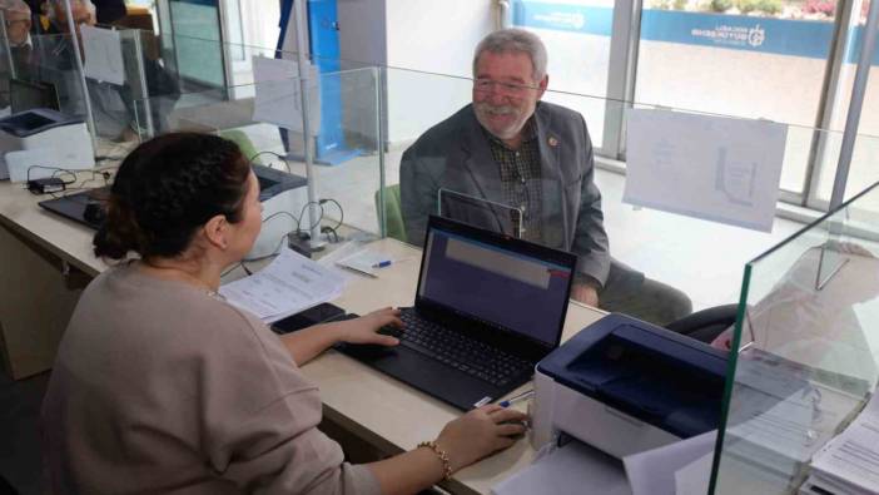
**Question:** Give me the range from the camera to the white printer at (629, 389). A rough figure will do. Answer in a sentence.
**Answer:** That's 1.8 m.

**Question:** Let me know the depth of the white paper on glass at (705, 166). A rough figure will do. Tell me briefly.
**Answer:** 2.1 m.

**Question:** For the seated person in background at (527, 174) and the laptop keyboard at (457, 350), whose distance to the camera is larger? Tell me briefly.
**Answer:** The seated person in background, by depth.

